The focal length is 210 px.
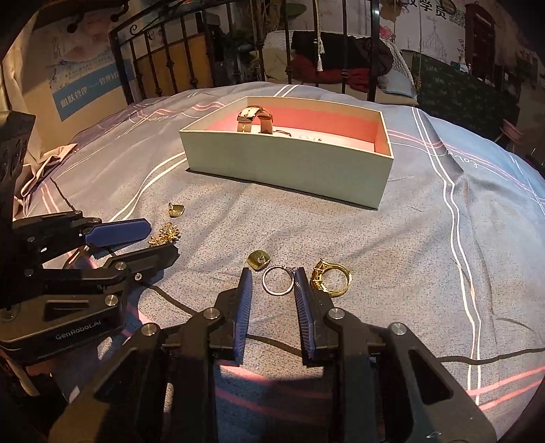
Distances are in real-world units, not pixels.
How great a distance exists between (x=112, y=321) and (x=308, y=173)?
0.542ft

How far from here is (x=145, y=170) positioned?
221mm

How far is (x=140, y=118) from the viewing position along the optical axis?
443 millimetres

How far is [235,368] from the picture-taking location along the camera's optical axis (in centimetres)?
7.8

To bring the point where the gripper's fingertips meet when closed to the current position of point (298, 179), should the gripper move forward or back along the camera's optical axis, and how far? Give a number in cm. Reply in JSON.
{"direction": "forward", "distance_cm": 4.4}

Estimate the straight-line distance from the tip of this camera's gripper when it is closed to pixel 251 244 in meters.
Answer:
0.029

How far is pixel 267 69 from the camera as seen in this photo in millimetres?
1219

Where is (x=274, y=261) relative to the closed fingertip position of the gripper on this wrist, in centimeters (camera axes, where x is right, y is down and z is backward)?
(0.0, -1.0, -0.3)

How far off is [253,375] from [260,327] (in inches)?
1.05

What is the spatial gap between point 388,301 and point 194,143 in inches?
8.26

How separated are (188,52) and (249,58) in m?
0.587

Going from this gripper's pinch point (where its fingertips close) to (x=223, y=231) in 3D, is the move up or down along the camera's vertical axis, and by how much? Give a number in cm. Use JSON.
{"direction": "up", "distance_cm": 2.8}

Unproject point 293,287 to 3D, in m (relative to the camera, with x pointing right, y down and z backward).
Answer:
(0.013, 0.039, -0.118)

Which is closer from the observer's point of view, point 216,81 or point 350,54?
point 216,81

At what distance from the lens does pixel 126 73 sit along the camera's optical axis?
2.473ft

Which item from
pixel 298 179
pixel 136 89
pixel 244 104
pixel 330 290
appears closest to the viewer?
pixel 330 290

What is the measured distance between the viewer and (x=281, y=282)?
12.2 centimetres

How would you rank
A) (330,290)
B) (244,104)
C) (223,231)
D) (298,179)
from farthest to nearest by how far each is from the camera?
1. (244,104)
2. (298,179)
3. (223,231)
4. (330,290)

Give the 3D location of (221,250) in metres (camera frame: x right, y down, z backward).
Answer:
(-0.035, 0.020, -0.141)

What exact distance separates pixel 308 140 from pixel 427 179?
0.150m

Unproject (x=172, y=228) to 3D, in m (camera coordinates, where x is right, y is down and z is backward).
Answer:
(-0.080, 0.007, -0.156)

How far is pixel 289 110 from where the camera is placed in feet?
0.899

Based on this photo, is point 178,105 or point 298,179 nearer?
point 298,179

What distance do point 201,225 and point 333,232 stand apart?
0.101m

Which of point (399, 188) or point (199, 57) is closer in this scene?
point (399, 188)

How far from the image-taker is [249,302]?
10.1 centimetres

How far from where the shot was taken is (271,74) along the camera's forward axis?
1.224 metres
